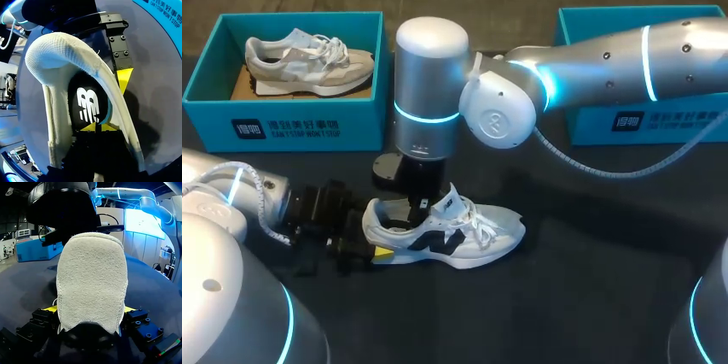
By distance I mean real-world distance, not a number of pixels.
How much distance lies between pixel (116, 98) and pixel (151, 50), point to point?
Answer:
~154 mm
Does pixel (164, 113) lie farther from the camera than pixel (128, 33)? True or false?
Answer:
false
I need to know which is nearer the camera, pixel (116, 98) or pixel (136, 94).
Answer:
pixel (116, 98)
